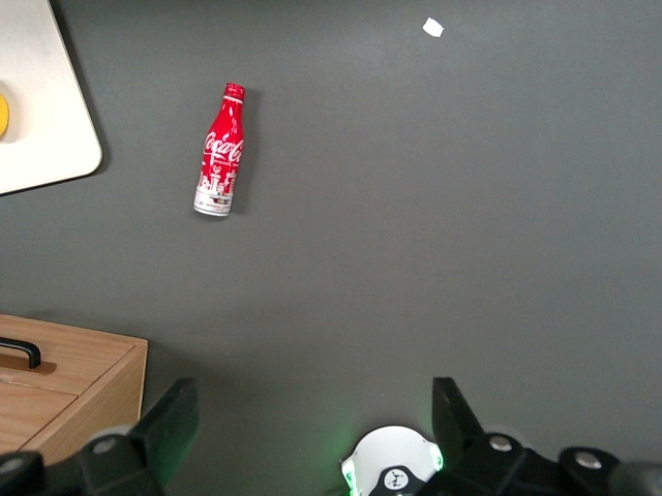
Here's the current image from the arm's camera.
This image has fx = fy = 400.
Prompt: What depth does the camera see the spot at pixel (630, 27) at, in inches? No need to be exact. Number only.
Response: 23

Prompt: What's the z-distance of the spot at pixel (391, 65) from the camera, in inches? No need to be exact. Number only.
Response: 23

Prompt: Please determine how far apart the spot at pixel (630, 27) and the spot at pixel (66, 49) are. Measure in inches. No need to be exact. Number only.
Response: 32

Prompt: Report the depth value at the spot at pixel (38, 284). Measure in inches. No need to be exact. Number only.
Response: 25

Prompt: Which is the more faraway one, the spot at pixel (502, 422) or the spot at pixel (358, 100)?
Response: spot at pixel (502, 422)

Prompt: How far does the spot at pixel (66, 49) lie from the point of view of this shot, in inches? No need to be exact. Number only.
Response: 22

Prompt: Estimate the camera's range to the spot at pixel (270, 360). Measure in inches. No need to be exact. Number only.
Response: 27

